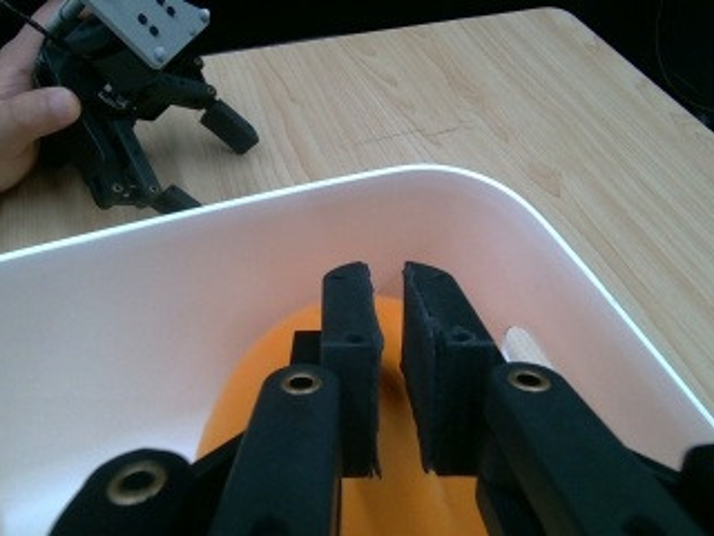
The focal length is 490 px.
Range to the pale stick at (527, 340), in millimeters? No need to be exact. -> 166
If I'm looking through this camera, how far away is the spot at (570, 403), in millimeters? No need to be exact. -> 66
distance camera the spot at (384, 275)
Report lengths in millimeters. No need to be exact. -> 188
